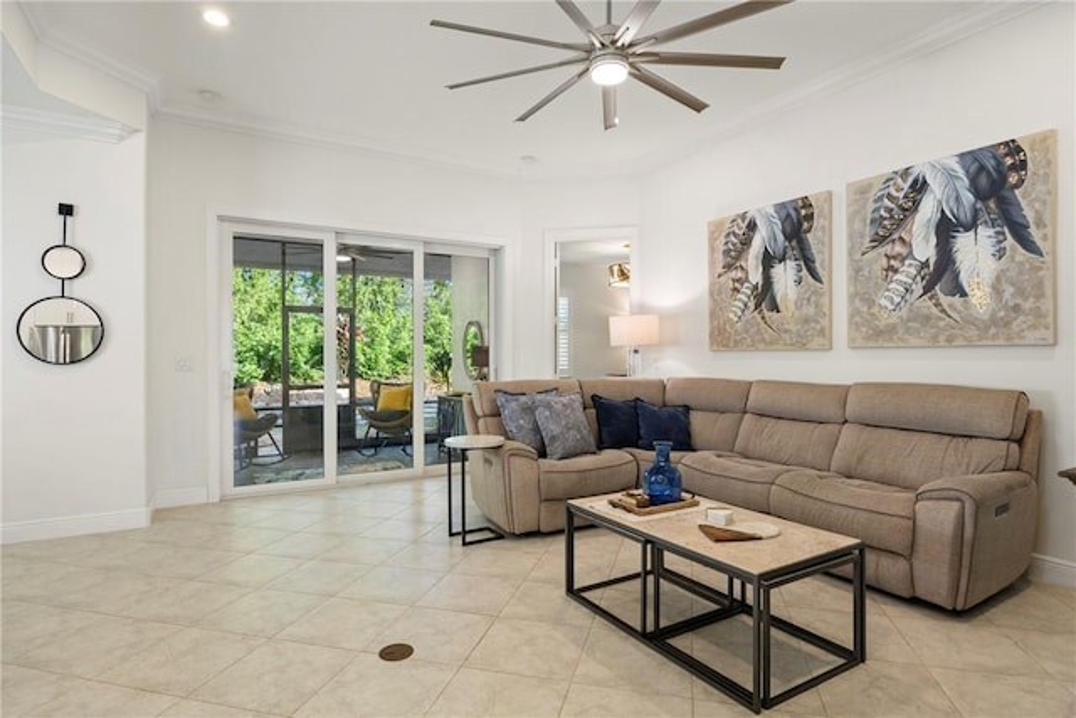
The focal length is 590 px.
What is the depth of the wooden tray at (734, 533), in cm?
228.1
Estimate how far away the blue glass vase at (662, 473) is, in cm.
269.3
